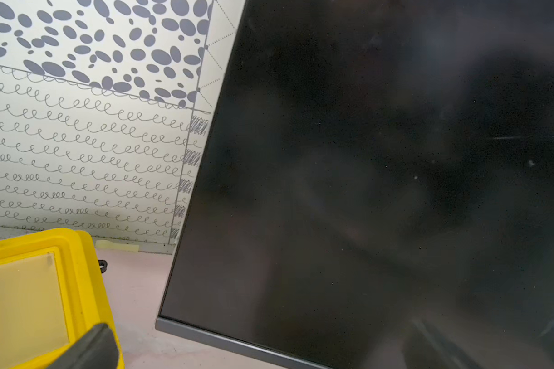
[request] Measure the gap from the fingertips to the black monitor near (453,166). Report lengths in millimeters. Roughly is fine.
[reply] The gap is 147 millimeters.
[request] What's the approach distance from the fingertips to the yellow toolbox near (17,293) (millimeters)? Roughly is fine.
[reply] It's 130 millimeters.
[request] Need to know: does aligning with the yellow toolbox near (17,293) require a leftward move of the jaws? (Y/N)
[reply] Y.
